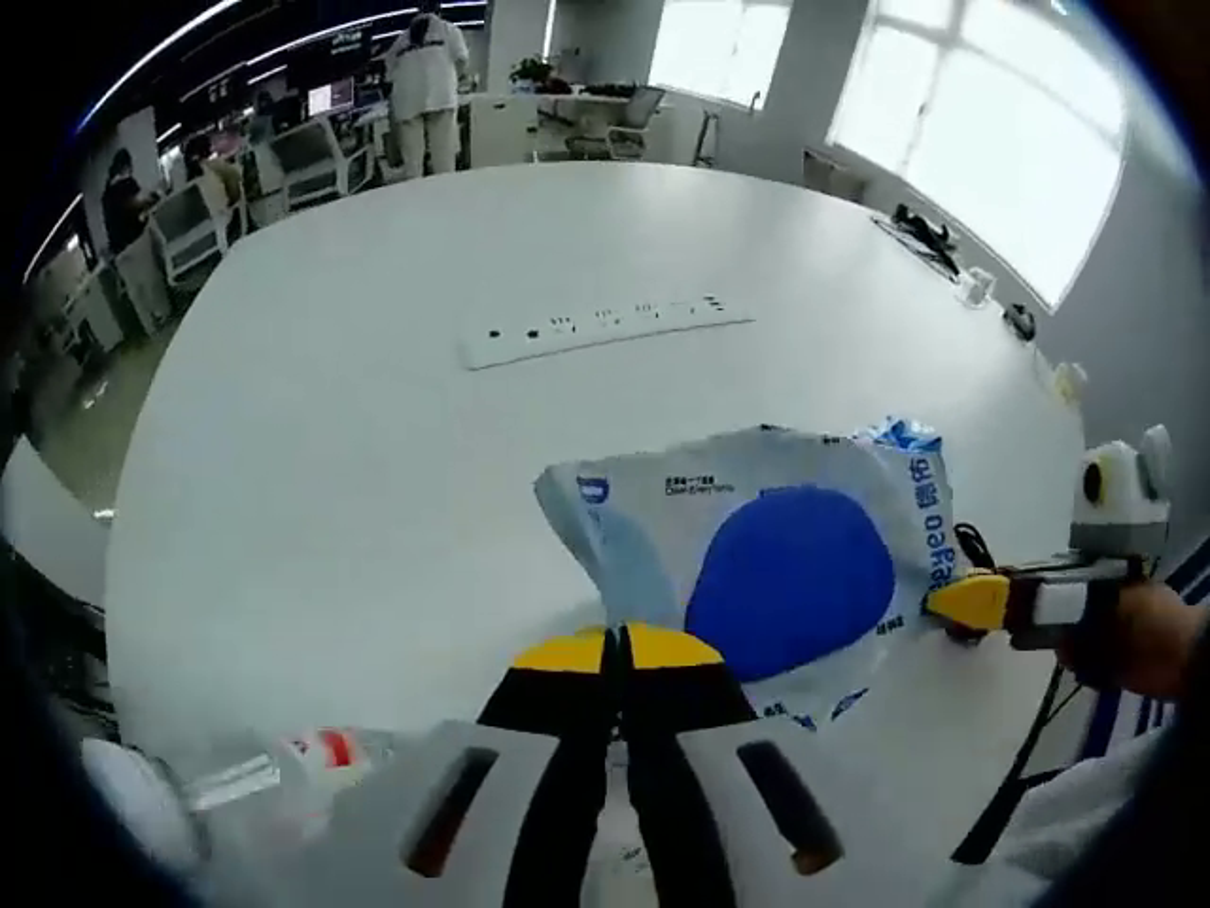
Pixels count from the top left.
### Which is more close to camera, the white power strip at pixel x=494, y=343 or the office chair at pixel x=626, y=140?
The white power strip is the nearer one.

